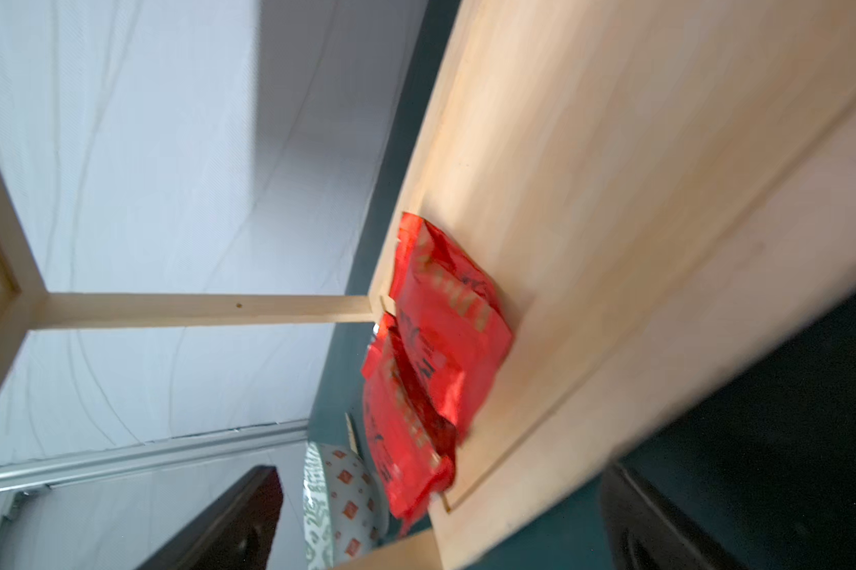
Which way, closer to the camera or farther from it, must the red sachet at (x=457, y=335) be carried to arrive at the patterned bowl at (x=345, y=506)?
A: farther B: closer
A
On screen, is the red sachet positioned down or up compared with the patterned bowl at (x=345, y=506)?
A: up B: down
A
